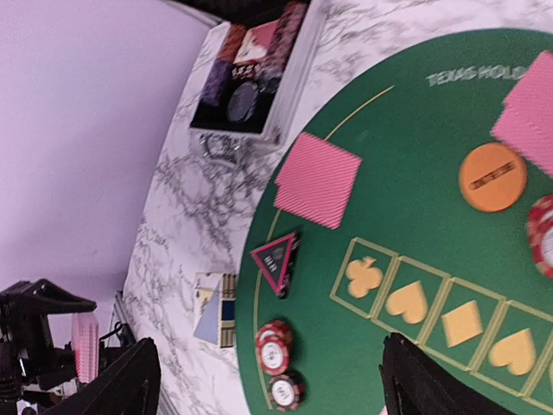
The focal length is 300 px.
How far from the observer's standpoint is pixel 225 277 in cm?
34.0

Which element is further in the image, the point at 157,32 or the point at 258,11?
the point at 157,32

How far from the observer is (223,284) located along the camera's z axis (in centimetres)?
33.7

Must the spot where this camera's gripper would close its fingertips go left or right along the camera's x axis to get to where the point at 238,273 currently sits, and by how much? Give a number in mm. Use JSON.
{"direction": "left", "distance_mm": 39}

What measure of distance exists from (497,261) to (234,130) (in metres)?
0.314

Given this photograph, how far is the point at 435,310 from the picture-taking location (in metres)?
0.182

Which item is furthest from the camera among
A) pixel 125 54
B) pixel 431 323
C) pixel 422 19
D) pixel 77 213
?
pixel 77 213

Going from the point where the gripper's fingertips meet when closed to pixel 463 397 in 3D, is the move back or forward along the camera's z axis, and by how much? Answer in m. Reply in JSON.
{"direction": "back", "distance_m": 0.042}

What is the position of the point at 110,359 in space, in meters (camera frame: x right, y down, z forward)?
(-0.319, 0.308, 0.485)

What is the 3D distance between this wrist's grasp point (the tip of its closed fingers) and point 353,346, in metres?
0.159

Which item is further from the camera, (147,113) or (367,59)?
(147,113)

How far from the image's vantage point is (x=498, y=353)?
0.460 ft

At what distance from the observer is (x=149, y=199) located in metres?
0.622

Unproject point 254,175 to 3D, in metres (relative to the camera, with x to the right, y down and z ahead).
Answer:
(-0.018, -0.036, 0.367)

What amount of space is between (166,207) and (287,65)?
35.6cm

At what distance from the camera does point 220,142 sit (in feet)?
1.314

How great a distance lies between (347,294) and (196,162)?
0.346 meters

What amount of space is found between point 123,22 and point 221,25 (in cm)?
22.0

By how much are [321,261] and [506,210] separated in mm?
163

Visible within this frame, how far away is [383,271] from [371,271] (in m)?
0.011

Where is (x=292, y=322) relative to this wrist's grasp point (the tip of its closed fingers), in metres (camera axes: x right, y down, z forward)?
(0.021, 0.061, 0.180)

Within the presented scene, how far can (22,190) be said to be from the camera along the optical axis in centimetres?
48.5

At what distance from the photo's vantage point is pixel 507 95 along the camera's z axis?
16.5cm

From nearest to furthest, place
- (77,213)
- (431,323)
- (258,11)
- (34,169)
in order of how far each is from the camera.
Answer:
1. (431,323)
2. (258,11)
3. (34,169)
4. (77,213)

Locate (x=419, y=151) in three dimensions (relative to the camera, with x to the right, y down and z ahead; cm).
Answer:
(12.1, -4.3, 21.7)

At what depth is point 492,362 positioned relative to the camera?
0.141 m

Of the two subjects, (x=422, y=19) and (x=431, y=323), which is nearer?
(x=431, y=323)
